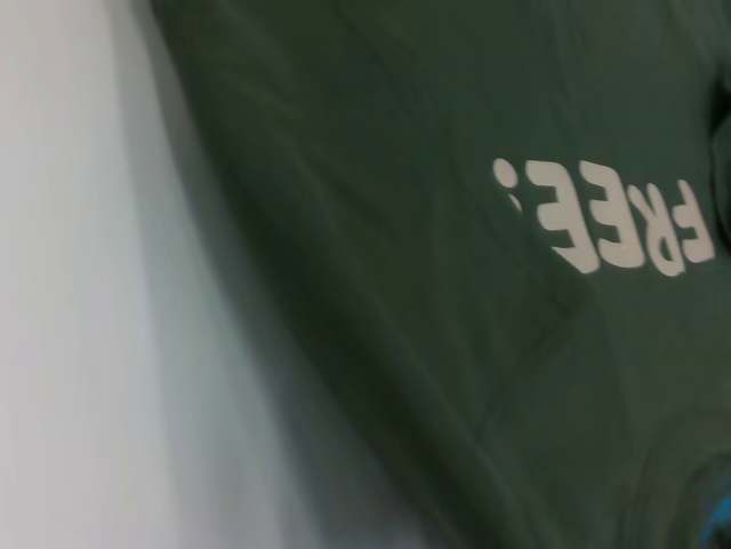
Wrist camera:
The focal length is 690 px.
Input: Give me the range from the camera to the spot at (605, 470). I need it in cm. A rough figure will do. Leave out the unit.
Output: 26
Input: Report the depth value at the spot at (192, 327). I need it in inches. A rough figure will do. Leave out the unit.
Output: 7
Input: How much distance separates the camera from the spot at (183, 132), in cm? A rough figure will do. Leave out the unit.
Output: 20
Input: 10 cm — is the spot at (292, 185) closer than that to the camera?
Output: no
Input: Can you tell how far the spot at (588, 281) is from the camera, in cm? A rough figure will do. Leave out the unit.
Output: 30
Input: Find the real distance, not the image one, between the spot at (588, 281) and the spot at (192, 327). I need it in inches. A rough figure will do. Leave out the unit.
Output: 7
